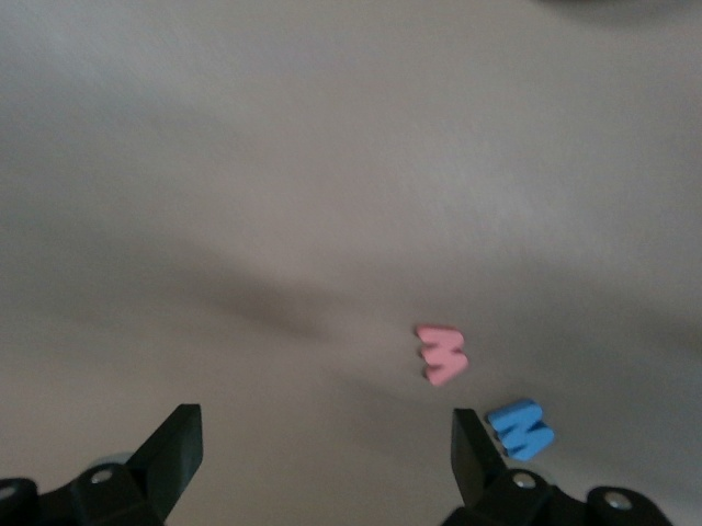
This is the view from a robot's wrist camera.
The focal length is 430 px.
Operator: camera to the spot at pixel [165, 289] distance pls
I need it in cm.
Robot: 22.7 centimetres.
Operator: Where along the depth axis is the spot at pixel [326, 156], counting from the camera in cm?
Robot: 22.0 centimetres.
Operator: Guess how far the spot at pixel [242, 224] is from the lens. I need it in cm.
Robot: 22.3 centimetres.
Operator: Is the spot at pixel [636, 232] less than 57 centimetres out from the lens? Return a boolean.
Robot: True
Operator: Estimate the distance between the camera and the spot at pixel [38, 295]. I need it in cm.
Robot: 22.1 centimetres.
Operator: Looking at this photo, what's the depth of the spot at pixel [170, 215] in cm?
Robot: 21.9 centimetres.
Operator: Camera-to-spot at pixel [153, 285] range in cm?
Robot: 22.6 centimetres.
